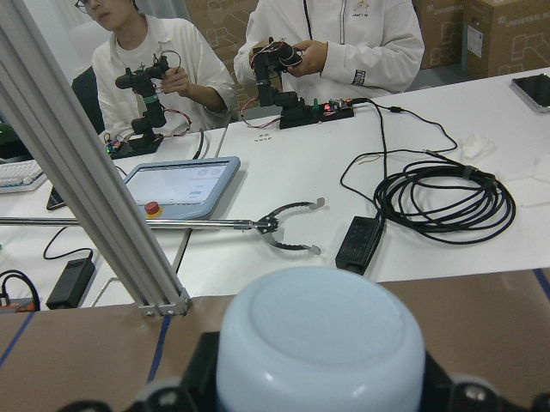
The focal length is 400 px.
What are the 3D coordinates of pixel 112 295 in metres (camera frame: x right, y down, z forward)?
(-0.298, 0.163, 0.724)

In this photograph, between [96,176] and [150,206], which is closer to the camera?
[96,176]

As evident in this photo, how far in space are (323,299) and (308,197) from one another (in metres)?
0.71

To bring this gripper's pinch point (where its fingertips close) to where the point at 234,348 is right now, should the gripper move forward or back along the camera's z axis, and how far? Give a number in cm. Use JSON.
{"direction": "back", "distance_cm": 5.5}

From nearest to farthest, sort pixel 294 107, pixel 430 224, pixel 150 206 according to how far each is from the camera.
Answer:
pixel 430 224 < pixel 150 206 < pixel 294 107

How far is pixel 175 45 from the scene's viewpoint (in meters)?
1.35

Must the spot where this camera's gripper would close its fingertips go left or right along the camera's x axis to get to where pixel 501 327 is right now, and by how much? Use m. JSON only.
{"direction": "right", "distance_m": 0.237}

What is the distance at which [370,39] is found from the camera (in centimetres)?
125.4

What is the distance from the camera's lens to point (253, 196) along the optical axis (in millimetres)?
867

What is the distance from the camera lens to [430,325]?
46.3 centimetres

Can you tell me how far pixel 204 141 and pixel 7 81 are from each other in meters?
0.78

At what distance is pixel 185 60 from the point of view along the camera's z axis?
1375 millimetres

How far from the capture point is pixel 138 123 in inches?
44.25

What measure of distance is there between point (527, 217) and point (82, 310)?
2.361 feet

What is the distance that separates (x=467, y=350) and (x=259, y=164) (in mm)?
640

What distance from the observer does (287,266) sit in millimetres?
685

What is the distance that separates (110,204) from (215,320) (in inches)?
8.29

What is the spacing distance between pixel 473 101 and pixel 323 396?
1.02 meters

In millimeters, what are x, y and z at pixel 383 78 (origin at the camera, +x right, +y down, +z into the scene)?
(331, -395, 1238)

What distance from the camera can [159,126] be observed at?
3.694ft

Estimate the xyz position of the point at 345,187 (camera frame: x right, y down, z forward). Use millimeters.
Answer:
(139, -38, 818)

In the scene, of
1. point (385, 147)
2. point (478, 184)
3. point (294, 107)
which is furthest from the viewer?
point (294, 107)

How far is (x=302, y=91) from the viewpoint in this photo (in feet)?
4.31

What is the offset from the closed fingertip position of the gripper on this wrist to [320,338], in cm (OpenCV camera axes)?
(-0.1, -2.4, -5.8)

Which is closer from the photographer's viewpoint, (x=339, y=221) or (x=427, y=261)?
(x=427, y=261)

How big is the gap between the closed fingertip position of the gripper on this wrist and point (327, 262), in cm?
52.0
